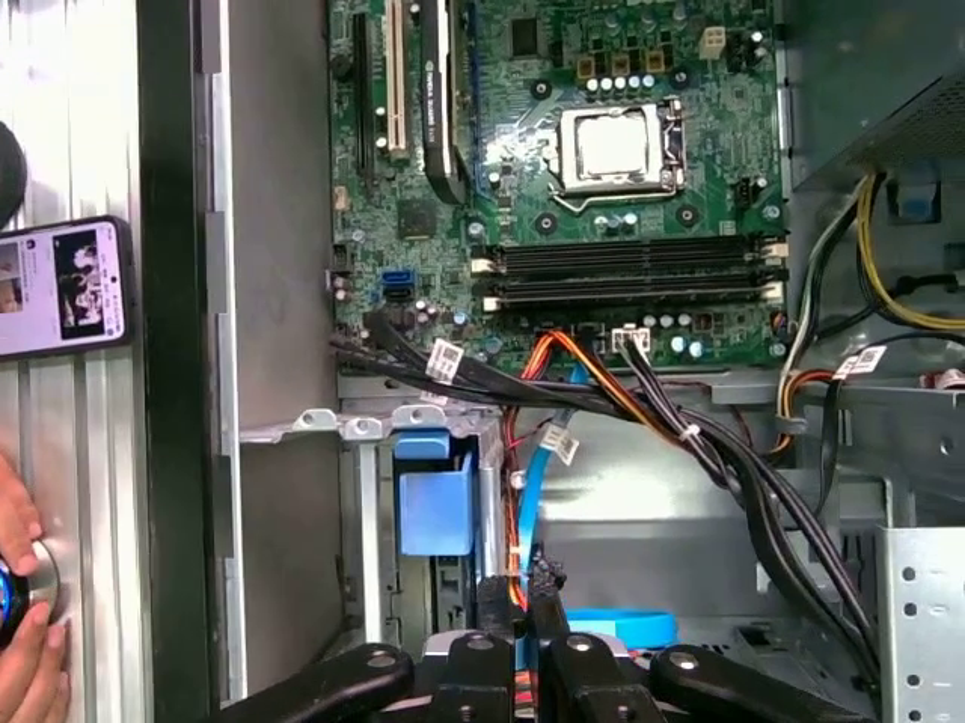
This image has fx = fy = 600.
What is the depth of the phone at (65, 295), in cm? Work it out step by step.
Actual span ≈ 7.9 cm
Opposite edges: (65, 222), (65, 351)
Apparent span = 351 - 222 = 129 px
Depth = focal length · actual span / apparent span = 600 · 7.9 / 129 = 36.7 cm
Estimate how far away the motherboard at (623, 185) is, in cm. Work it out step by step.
Actual span ≈ 24.2 cm
Opposite edges: (333, 185), (781, 185)
Apparent span = 781 - 333 = 448 px
Depth = focal length · actual span / apparent span = 600 · 24.2 / 448 = 32.4 cm
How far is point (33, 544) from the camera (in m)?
0.37
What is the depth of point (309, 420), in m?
0.19
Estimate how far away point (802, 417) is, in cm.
29.0
